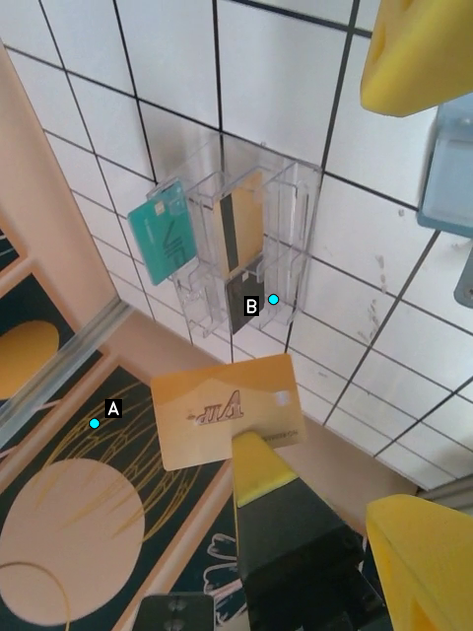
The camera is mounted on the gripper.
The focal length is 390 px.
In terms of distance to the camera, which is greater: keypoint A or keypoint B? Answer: Keypoint A
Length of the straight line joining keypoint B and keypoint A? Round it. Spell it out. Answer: Forty-nine centimetres
